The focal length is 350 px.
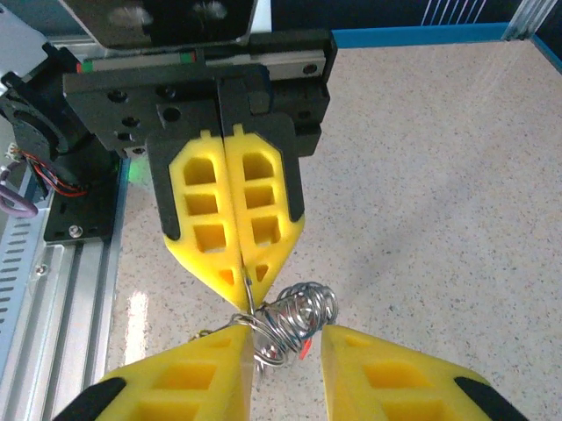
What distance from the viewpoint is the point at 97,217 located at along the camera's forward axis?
0.385 meters

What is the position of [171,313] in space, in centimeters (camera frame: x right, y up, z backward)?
(-11.0, -9.9, -34.1)

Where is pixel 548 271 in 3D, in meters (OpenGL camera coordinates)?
(0.299, -0.065, -0.382)

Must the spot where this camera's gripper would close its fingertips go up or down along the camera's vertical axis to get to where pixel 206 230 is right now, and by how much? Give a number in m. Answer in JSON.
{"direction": "up", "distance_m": 0.029}

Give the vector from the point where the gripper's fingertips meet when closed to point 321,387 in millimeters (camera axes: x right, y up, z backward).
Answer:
(35, -123, -218)

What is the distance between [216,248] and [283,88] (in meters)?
0.075

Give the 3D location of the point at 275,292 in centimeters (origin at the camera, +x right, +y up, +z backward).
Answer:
(-0.7, -8.2, -35.8)

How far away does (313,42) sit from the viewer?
137 mm

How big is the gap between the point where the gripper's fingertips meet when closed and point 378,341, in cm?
2.6

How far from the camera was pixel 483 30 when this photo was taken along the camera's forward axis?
0.678 m

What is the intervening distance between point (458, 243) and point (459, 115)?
22.9 cm

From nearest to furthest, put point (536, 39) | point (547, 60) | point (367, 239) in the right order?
1. point (367, 239)
2. point (547, 60)
3. point (536, 39)

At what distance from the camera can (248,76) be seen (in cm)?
12.5

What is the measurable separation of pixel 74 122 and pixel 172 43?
0.850 ft

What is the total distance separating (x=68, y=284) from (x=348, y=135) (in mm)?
388

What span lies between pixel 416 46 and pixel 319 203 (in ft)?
1.320

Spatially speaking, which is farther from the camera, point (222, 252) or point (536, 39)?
point (536, 39)

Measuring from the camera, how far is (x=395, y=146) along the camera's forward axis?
0.477 metres

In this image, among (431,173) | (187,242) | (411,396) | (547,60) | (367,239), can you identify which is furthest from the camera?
(547,60)

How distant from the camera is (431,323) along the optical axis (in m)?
0.346

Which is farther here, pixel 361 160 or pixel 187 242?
pixel 361 160

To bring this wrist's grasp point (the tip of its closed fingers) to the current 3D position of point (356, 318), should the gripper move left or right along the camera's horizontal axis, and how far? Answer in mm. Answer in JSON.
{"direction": "right", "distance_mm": 73}

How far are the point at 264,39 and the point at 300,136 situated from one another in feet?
0.161

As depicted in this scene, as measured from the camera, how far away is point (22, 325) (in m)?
0.328

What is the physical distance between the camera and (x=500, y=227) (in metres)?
0.411

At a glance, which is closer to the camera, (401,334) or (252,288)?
(252,288)

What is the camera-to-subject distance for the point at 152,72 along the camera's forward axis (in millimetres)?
121
